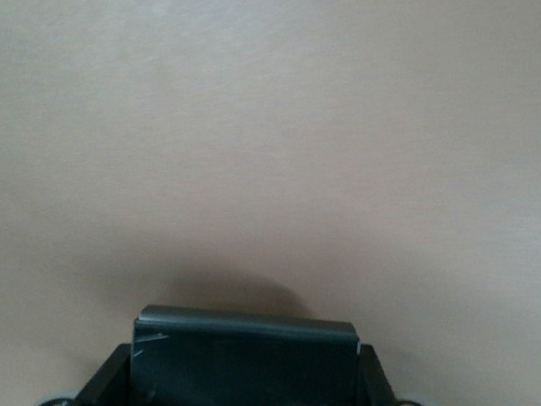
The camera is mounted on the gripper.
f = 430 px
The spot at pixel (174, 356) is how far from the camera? 12.8 cm
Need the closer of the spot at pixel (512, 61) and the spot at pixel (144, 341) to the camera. the spot at pixel (144, 341)
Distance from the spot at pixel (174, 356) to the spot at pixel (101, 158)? 8.0 cm
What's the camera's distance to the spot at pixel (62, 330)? 16.6 cm
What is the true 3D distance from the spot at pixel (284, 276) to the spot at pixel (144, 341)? 5.9 cm
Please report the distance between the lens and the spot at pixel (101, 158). 16.2 cm
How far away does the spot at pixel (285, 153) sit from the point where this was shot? 16.3 cm
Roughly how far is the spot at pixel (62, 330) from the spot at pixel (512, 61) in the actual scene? 20.2 cm
